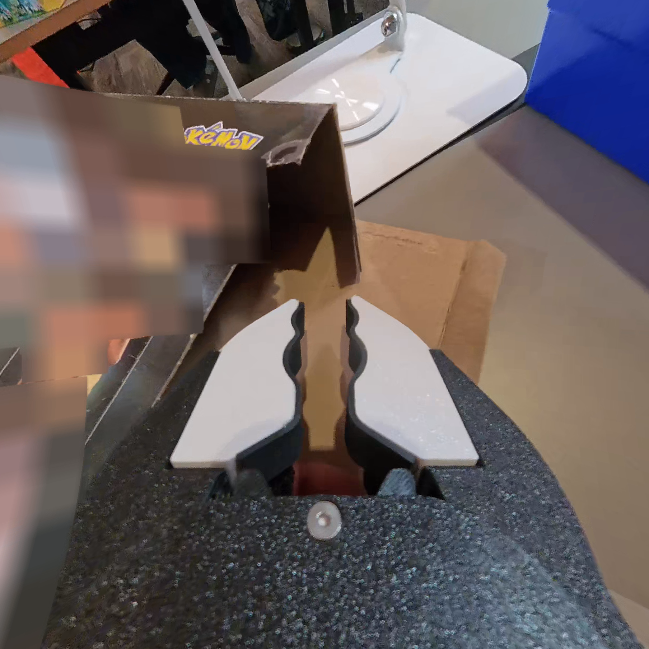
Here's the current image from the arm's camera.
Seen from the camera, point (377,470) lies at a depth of 73mm.
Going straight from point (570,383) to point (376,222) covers 139mm.
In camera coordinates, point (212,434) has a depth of 69mm.
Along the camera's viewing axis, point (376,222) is 194mm out.
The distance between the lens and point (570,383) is 137mm.
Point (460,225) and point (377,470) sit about 162mm from each other.
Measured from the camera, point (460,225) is 179mm away.
